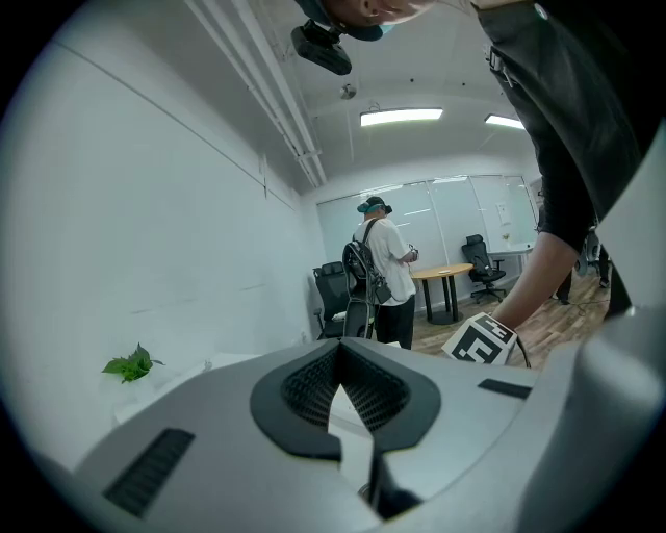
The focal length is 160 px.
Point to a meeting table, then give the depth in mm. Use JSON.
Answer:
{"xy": [443, 272], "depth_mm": 2003}

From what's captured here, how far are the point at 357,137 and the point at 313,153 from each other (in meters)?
1.510

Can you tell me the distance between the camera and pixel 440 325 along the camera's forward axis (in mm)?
2035

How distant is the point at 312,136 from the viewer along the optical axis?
6.678 ft

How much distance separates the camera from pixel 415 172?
270.5cm

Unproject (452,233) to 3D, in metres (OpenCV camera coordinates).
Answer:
(2.267, -0.596, 2.655)

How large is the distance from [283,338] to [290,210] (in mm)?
1853

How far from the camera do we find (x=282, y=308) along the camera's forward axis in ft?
5.035

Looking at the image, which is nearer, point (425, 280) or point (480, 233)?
point (425, 280)

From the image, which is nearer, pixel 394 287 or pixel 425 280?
pixel 394 287

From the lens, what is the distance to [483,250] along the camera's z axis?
2287 mm

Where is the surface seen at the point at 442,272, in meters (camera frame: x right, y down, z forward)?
(1.571, 0.123, 2.070)

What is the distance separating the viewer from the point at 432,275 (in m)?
2.076

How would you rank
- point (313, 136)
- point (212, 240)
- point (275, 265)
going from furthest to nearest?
point (313, 136), point (275, 265), point (212, 240)

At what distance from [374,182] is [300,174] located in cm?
154.1

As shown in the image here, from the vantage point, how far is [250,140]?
1373 mm

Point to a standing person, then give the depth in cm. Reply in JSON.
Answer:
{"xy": [384, 260], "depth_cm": 114.3}

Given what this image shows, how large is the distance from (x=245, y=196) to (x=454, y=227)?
3.452 meters

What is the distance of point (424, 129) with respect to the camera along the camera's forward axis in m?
2.519
